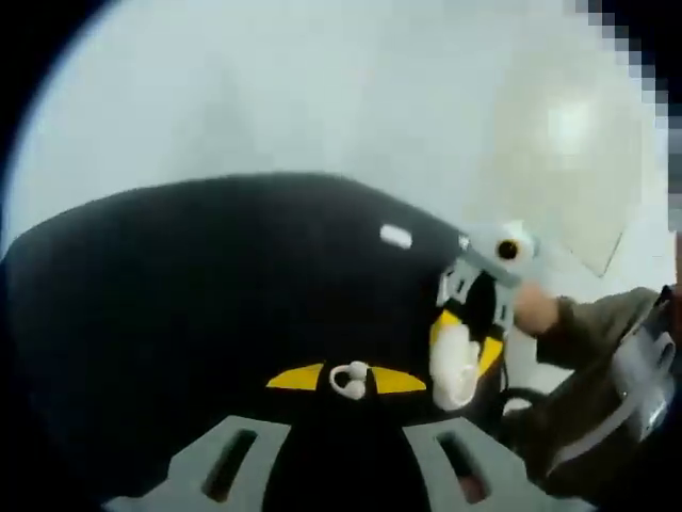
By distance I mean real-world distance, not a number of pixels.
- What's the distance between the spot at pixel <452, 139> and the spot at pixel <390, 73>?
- approximately 37.2 centimetres
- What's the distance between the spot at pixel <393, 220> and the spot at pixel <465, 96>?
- approximately 55.2 centimetres
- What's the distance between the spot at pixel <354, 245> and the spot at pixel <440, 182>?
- approximately 53.3 centimetres
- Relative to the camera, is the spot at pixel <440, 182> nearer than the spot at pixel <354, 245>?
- no
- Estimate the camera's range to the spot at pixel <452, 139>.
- approximately 62.3 centimetres
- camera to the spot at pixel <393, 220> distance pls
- approximately 52.2 centimetres
